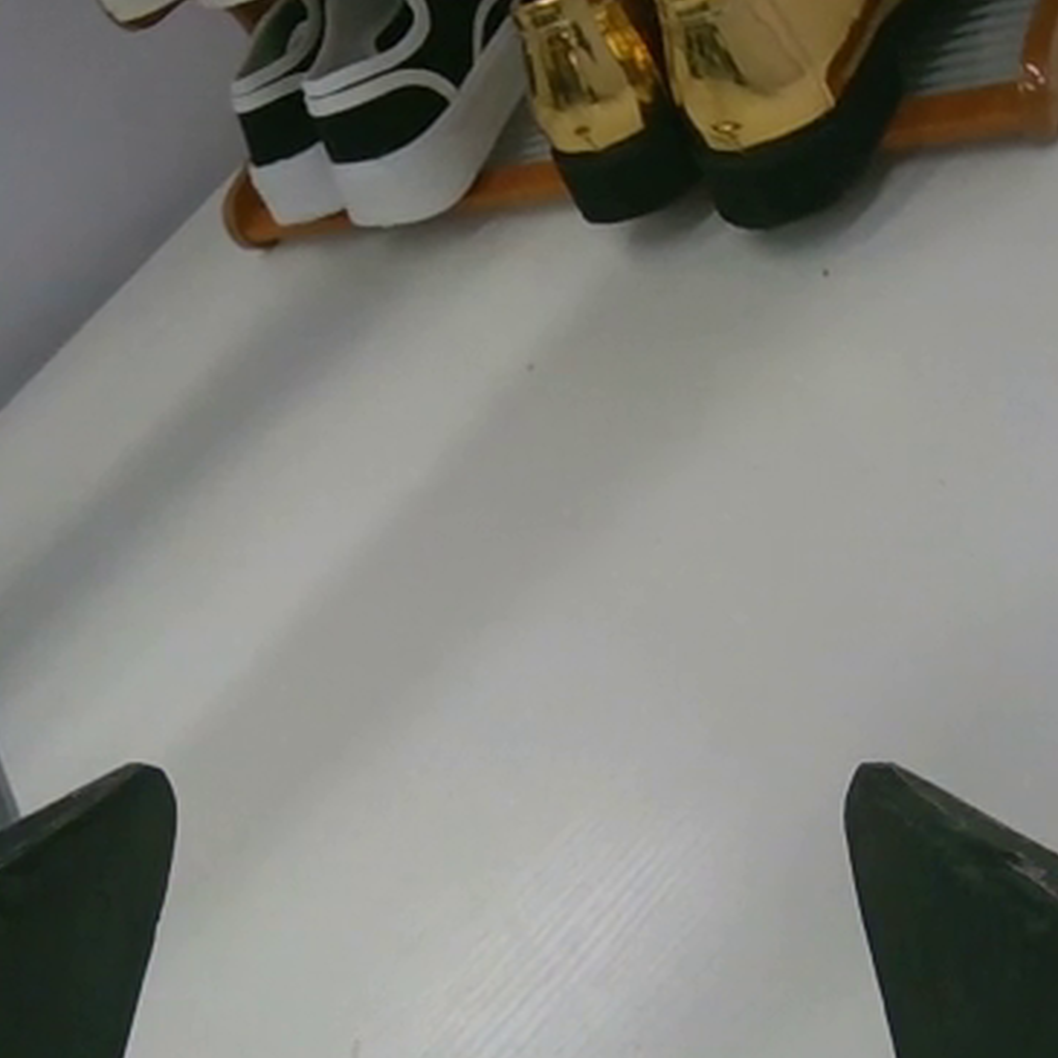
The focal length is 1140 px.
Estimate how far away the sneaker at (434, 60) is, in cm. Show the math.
Physical span ≈ 8.0 cm
Edges: (380, 28), (514, 108)
Apparent span = √((514 - 380)² + (108 - 28)²) = 156 px
Depth = focal length · physical span / apparent span = 1140 · 8.0 / 156 = 58.5 cm
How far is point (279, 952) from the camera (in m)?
0.455
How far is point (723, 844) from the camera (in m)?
0.384
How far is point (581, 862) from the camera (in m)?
0.407
